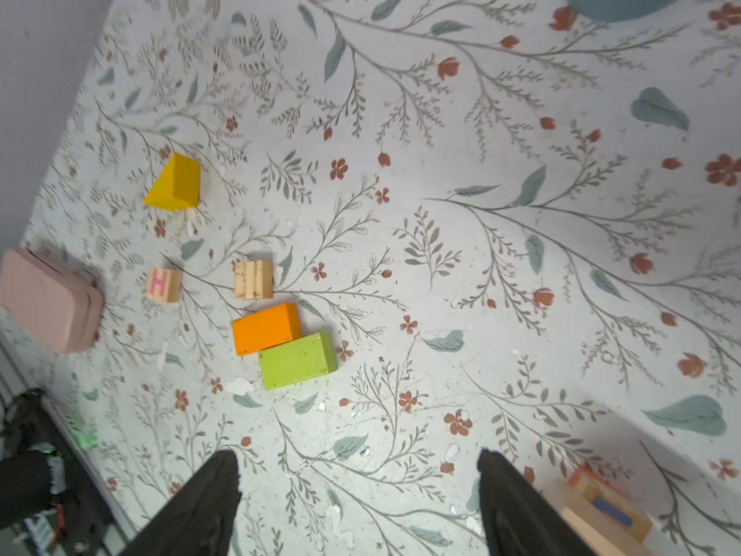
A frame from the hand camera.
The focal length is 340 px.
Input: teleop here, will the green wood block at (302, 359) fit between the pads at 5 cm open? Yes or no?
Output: Yes
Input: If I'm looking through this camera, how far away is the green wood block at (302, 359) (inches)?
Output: 10.3 in or so.
